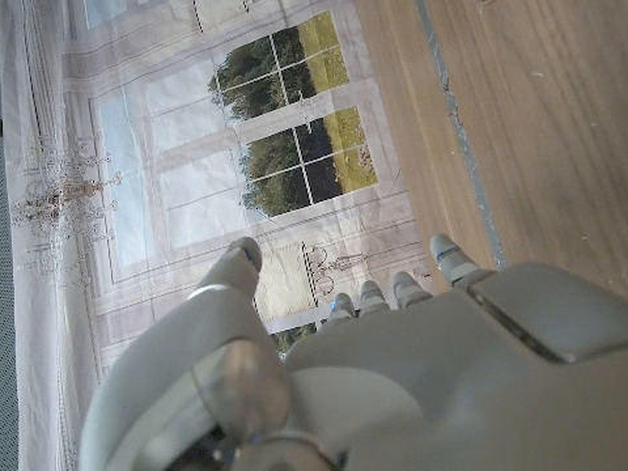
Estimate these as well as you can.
sensor-to-surface at (517, 175) distance: 20 centimeters
range to the surface at (71, 88): 66 centimeters
the surface at (32, 448) distance from lens: 55 centimeters
sensor-to-surface at (52, 92) distance: 67 centimeters
which farther the surface at (577, 238) vs the surface at (364, 175): the surface at (364, 175)
the surface at (109, 327) z distance from camera: 57 centimeters
the surface at (577, 238) ↔ the surface at (52, 92) distance: 95 centimeters
